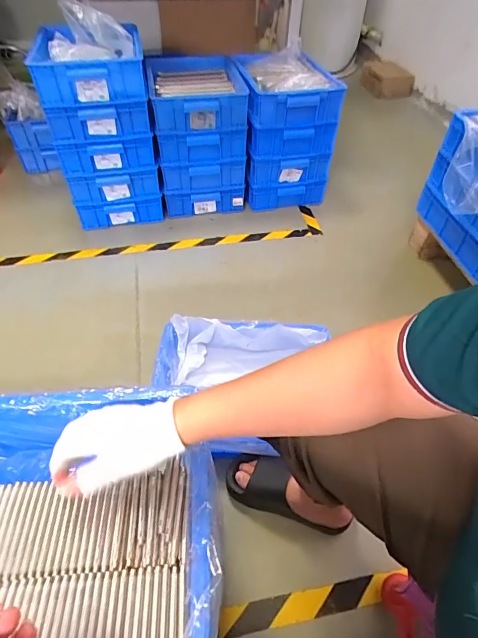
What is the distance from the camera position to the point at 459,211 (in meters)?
0.956

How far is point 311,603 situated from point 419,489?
42.9cm

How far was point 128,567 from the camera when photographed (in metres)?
0.372

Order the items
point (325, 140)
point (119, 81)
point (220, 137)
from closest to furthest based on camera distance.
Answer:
point (119, 81), point (220, 137), point (325, 140)

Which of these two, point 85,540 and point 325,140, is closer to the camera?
point 85,540

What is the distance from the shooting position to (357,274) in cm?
133.1

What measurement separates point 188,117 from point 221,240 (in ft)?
1.238

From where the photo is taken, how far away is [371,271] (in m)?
1.313

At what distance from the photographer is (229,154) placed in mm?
1244

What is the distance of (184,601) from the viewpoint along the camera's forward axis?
0.350 m

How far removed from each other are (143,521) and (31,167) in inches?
60.53

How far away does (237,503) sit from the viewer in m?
0.778

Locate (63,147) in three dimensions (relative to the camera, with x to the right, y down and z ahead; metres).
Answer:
(-0.504, -0.490, 1.109)

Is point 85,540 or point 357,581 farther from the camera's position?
point 357,581

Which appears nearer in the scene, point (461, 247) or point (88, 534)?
point (88, 534)

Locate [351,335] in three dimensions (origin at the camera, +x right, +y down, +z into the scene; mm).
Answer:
(111, 17, 382)

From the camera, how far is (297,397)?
36.4 cm

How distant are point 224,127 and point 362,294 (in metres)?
0.679

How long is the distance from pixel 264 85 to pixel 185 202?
43.4 cm

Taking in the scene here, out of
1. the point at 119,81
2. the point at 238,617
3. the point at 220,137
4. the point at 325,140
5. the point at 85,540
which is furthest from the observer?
the point at 325,140

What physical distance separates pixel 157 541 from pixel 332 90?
48.61 inches

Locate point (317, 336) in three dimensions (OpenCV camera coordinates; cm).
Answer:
(18.6, 4.1, 91.9)

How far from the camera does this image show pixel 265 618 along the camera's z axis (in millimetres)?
661
